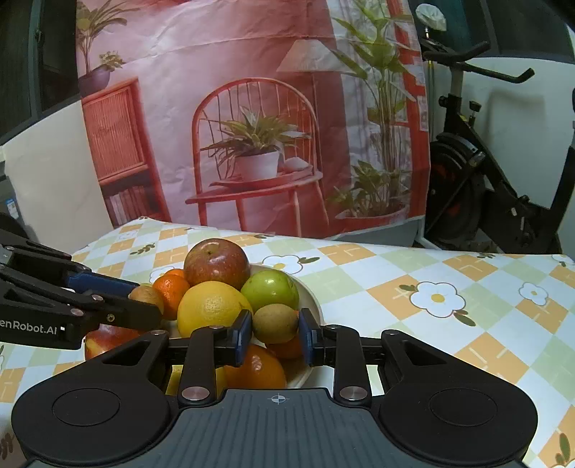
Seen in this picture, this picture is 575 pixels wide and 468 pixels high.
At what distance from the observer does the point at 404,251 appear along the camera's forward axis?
30.7 centimetres

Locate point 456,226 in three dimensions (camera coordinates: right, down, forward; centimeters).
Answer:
(80.6, -11.3, 98.9)

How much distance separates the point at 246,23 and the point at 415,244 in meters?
1.161

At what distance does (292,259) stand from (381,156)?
2.575 feet

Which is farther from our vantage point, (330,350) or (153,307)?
(153,307)

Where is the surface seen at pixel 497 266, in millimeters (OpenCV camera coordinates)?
(266, 17, 238)

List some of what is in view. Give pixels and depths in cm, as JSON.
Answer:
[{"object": "shallow cream round bowl", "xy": [310, 297], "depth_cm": 21.0}, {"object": "desk", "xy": [413, 288], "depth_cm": 23.9}]

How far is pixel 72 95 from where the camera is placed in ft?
2.684

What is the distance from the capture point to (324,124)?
2.695ft

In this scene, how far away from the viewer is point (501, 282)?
211mm

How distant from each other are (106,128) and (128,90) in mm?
137

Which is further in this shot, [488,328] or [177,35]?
[177,35]

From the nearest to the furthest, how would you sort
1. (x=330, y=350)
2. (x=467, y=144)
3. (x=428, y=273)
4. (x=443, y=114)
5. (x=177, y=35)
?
(x=330, y=350) < (x=428, y=273) < (x=177, y=35) < (x=467, y=144) < (x=443, y=114)

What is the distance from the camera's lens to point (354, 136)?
2.834ft

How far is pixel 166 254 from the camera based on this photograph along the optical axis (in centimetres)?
39.4

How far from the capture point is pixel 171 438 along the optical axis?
4.1cm

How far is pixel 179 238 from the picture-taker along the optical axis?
0.444 metres

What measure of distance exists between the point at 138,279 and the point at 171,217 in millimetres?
538
